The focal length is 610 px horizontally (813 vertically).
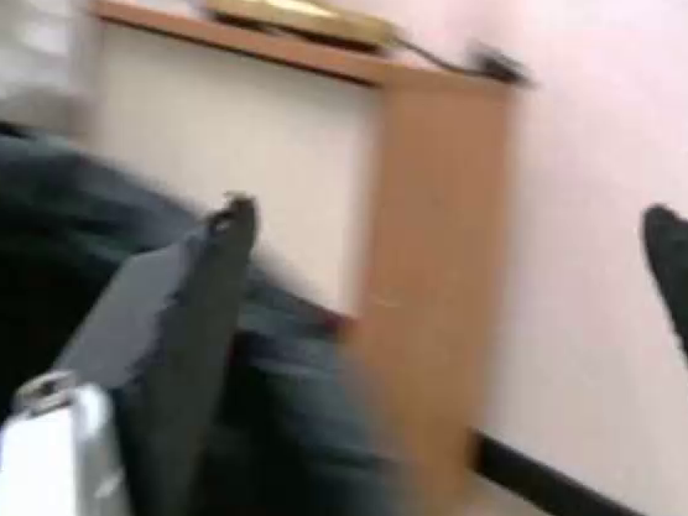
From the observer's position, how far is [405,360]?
0.622 meters

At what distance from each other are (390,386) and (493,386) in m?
0.321

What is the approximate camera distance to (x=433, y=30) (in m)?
0.870

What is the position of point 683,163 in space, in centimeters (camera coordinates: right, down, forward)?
(41.8, -8.7, 69.7)

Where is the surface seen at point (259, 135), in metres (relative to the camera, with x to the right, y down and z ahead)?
(-0.072, -0.081, 0.538)

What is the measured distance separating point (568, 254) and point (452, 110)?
0.282 m

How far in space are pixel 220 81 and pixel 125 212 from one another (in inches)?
14.14

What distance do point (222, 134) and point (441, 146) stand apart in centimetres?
21.5

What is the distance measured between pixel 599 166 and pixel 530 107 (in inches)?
4.40

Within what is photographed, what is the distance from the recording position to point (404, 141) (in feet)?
1.776

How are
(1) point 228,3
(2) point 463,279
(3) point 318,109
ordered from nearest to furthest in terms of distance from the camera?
(3) point 318,109 < (1) point 228,3 < (2) point 463,279

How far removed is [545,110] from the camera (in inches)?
31.02

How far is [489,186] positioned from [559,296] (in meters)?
0.164

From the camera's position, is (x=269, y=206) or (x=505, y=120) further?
(x=505, y=120)

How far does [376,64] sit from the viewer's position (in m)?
0.480

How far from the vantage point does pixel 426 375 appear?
2.224 feet

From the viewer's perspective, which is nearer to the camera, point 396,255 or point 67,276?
point 67,276

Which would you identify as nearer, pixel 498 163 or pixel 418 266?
pixel 418 266

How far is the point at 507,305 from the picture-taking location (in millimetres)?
845

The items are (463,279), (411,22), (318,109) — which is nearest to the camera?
(318,109)

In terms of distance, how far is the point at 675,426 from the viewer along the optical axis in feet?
2.401

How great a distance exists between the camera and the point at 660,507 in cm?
75.1

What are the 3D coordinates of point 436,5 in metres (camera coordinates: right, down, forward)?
(0.136, -0.277, 0.864)
